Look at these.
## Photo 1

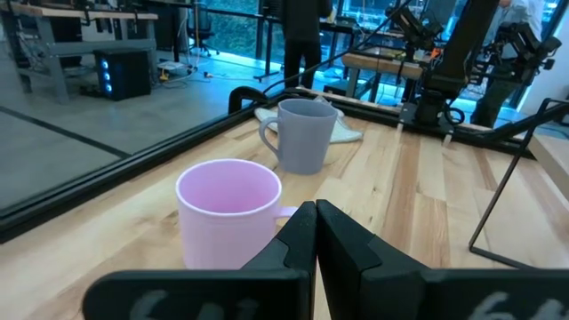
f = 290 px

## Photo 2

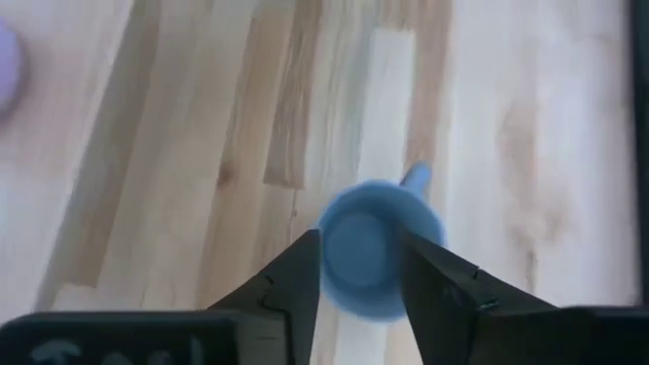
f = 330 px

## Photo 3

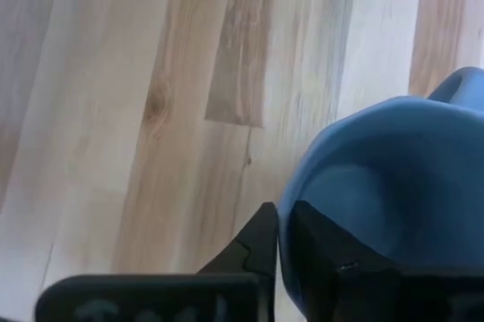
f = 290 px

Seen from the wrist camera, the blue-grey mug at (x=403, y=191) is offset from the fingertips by 65 millimetres right.
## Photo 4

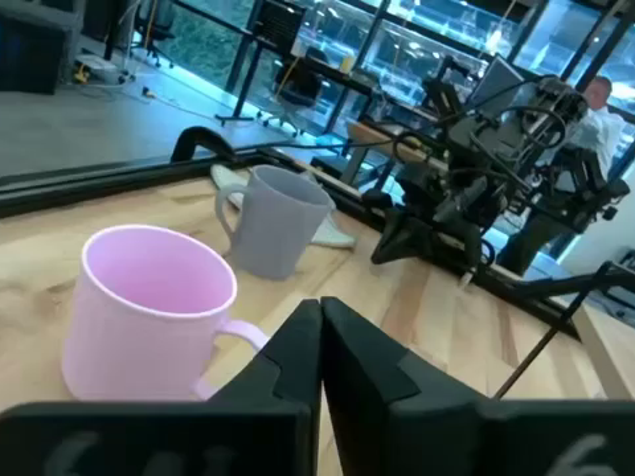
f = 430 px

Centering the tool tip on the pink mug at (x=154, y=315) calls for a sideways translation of 69 millimetres left.
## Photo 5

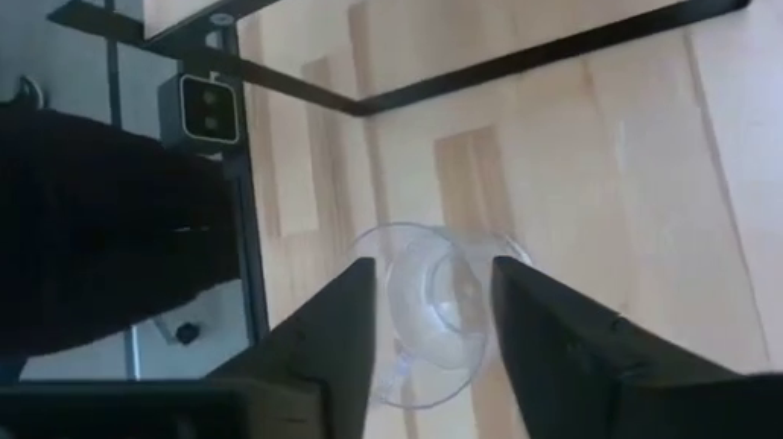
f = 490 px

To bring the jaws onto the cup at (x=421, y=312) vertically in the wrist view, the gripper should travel 107 millimetres down.
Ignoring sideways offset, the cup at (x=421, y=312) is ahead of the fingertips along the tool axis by 140 millimetres.
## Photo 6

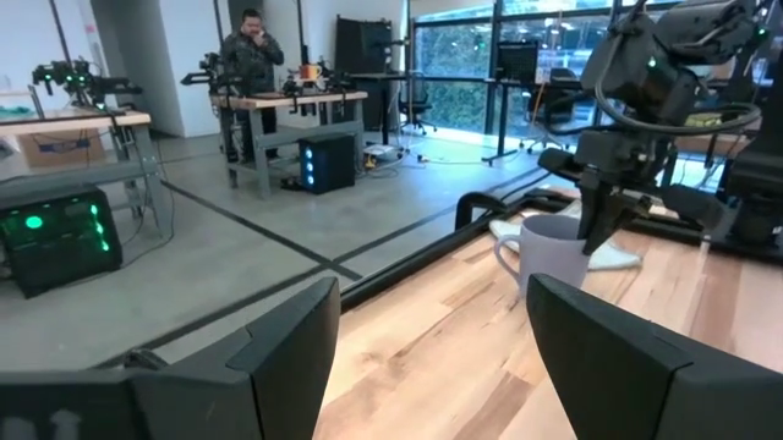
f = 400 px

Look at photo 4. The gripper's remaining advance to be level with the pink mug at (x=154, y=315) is 82 millimetres.
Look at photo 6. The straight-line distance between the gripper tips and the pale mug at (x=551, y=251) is 375 millimetres.
